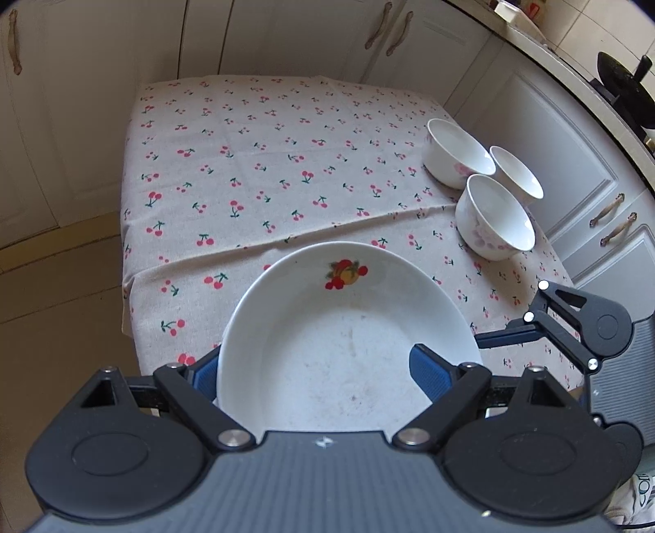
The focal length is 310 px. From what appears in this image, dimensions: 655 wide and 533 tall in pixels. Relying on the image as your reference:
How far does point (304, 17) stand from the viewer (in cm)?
46.3

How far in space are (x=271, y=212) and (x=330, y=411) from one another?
17.6 cm

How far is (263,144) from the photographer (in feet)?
0.98

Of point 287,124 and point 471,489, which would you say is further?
point 287,124

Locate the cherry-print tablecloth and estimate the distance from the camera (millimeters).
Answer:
(254,172), 277 millimeters

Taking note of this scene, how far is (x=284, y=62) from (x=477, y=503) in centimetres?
73.6

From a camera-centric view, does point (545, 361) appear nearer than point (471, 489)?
No

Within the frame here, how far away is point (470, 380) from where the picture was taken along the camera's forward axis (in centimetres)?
8.6

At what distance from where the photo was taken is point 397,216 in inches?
11.97

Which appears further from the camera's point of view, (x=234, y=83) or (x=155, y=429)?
(x=234, y=83)

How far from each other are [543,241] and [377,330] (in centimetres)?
41.8

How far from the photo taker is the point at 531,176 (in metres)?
0.40

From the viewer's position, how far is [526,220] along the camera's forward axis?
1.039 feet

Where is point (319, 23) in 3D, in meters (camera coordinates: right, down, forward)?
(-0.011, -0.539, 0.490)

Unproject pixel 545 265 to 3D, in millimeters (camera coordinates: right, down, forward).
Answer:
(336, -16, 376)

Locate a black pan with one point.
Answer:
[622, 82]

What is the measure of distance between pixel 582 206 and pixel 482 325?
67.7 cm

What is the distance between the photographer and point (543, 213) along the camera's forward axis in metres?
0.71

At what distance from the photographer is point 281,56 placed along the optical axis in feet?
1.76
